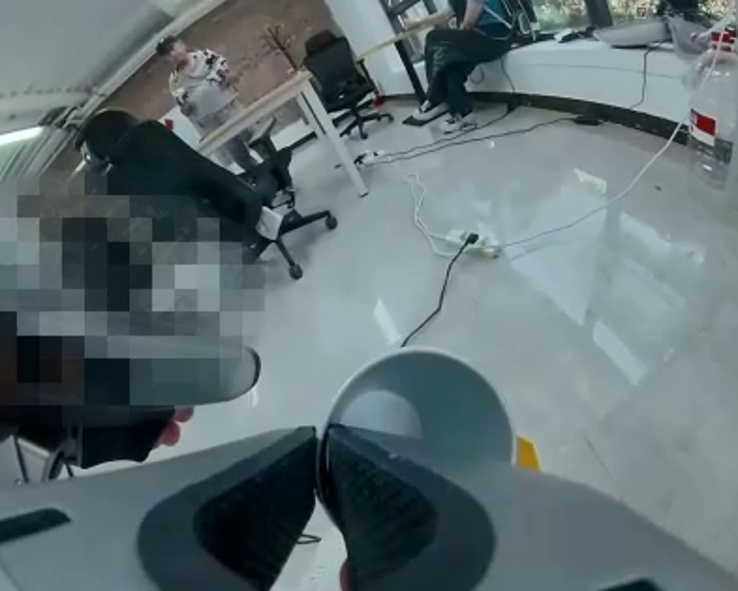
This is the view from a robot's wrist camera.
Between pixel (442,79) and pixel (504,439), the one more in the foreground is pixel (504,439).
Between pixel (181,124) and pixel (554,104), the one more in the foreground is pixel (554,104).
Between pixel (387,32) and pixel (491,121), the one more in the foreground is pixel (491,121).
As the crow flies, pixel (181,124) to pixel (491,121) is 3.72 m.
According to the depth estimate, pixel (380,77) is 3.32 m from the camera.
